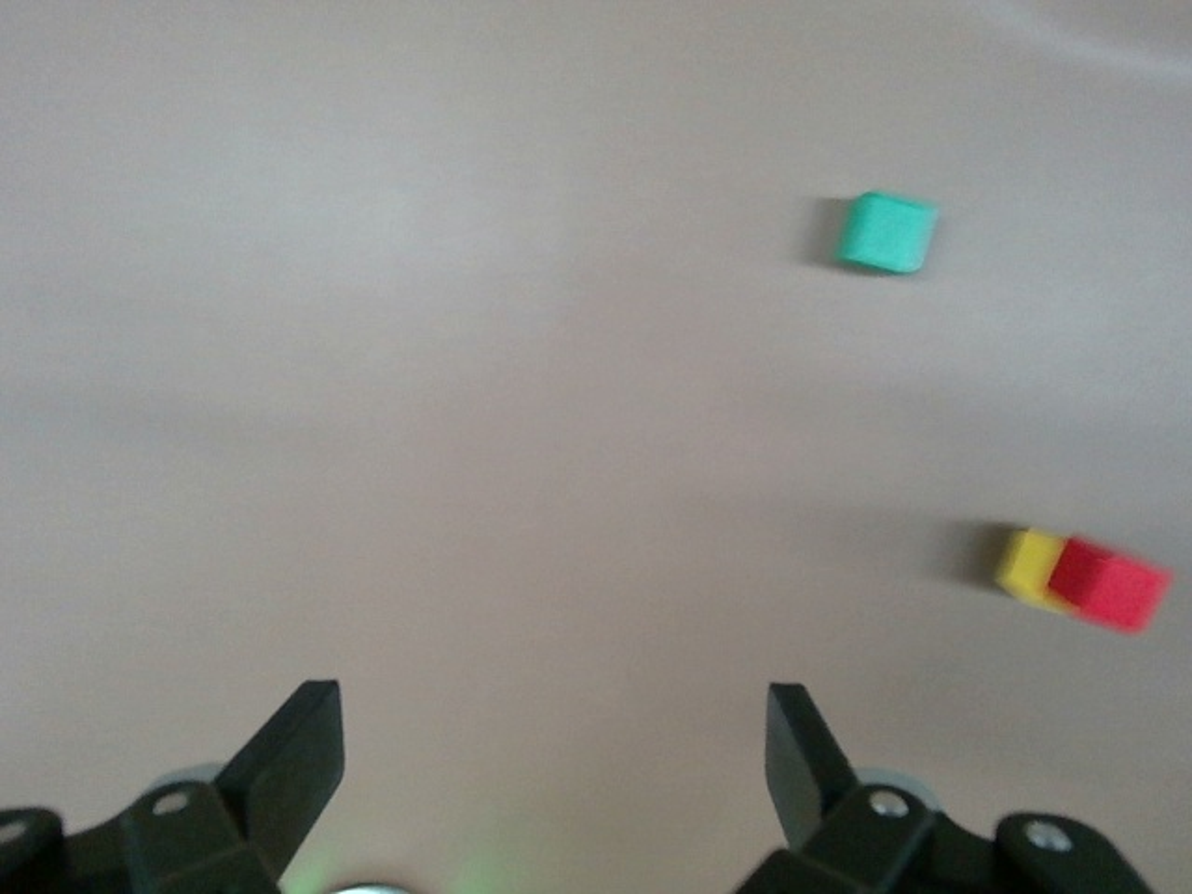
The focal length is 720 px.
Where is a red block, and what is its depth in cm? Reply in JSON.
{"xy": [1110, 587], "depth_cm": 51.6}
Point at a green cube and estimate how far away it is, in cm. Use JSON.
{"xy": [887, 231], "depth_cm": 51.6}
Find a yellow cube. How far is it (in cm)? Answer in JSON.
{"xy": [1032, 554], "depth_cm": 59.6}
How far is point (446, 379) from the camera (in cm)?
60.8
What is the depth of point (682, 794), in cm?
68.2
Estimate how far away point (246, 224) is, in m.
0.589
